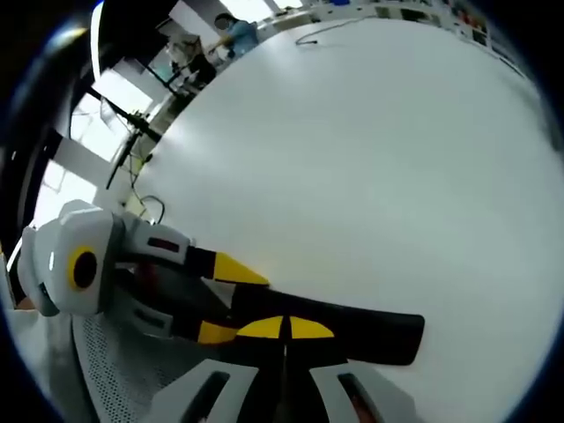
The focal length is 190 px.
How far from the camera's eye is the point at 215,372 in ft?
0.157

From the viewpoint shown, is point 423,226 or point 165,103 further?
point 165,103

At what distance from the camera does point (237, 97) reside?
1.113 feet

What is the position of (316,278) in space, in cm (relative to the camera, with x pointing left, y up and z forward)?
(-2.6, -4.0, 14.0)

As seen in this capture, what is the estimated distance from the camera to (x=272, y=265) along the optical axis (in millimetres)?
160

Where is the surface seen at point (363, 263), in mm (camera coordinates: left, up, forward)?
(-59, -26, 128)

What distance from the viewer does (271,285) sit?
154 millimetres

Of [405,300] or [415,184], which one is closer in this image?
[405,300]

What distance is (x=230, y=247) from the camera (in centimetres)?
18.9

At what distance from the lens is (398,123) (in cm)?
14.8

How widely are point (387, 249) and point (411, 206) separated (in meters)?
0.042

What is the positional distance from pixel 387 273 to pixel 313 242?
2.53 inches

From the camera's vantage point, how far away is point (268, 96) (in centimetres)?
27.7

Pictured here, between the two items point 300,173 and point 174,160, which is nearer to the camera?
point 300,173

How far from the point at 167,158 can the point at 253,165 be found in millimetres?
339

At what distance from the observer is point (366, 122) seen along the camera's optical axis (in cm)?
16.7

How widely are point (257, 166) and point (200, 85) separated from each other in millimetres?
2239

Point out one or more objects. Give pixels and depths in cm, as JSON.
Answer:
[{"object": "remote", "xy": [352, 329], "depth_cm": 10.3}, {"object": "white desk", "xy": [370, 159], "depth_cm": 15.1}]
